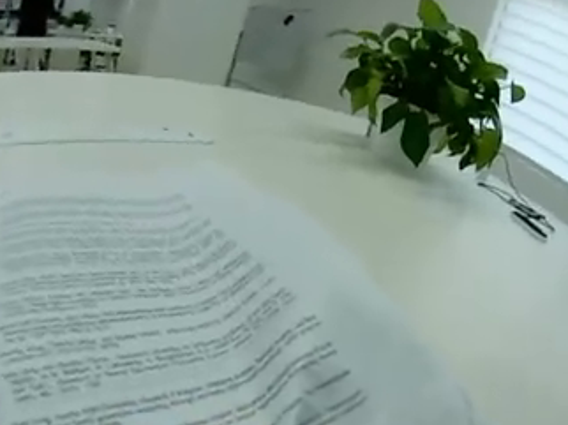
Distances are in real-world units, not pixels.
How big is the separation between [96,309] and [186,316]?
0.132ft

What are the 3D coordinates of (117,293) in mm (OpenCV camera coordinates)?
(-75, 35, 153)

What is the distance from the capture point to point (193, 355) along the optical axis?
13.5cm

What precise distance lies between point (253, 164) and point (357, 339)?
0.292 m

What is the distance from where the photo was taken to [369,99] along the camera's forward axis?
0.662 meters

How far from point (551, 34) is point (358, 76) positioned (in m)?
1.957

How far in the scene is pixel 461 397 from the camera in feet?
0.467

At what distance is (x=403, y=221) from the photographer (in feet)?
1.347

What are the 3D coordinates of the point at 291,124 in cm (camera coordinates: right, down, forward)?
(1.7, -18.7, 76.8)

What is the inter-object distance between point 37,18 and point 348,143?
4212 mm

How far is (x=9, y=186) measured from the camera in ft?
0.673

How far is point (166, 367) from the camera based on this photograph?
0.409 feet

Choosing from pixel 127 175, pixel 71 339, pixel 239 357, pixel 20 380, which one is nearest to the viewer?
pixel 20 380

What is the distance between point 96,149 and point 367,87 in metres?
0.512

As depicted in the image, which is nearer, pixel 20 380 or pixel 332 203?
pixel 20 380

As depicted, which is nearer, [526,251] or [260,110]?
[526,251]

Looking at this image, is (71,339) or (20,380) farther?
(71,339)

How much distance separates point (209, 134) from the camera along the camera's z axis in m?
0.486

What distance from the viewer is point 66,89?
57.0 cm

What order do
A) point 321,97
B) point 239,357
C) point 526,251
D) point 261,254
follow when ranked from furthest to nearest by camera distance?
point 321,97 > point 526,251 > point 261,254 > point 239,357

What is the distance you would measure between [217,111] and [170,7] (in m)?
2.162

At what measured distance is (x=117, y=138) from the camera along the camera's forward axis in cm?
37.8

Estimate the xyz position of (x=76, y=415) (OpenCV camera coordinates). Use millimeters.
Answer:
(-68, 63, 93)
